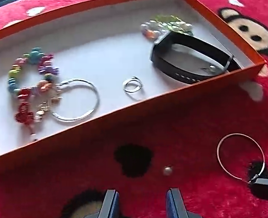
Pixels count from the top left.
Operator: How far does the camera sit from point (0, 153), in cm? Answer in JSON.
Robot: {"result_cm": 17.7}
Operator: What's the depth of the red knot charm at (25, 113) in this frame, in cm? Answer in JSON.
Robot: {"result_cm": 18.9}
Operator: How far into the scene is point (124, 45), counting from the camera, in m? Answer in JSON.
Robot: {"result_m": 0.263}
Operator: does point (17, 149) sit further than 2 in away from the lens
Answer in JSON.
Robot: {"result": true}
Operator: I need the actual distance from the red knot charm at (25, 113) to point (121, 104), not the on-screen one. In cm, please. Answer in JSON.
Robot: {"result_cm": 9.1}
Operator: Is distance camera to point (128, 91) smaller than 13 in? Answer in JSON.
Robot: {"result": true}
